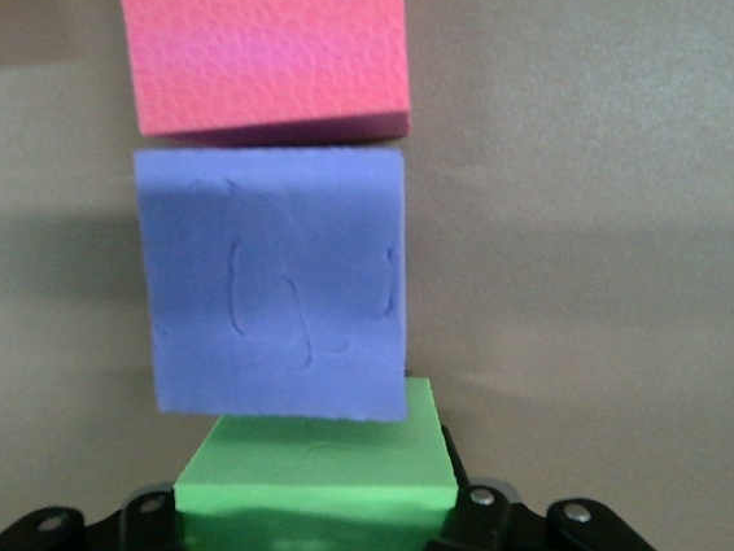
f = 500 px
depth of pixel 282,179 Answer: 10.2 cm
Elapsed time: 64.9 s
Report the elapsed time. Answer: 64.9 s
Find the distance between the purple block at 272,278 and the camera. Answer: 10.7 cm
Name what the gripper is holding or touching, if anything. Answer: A green block.
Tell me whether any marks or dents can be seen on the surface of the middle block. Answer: Yes, there are curved marks on its surface.
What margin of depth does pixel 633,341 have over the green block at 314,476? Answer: 5.8 cm
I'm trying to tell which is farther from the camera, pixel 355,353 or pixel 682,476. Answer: pixel 682,476
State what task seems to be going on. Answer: Stacking or lining up coloured blocks.
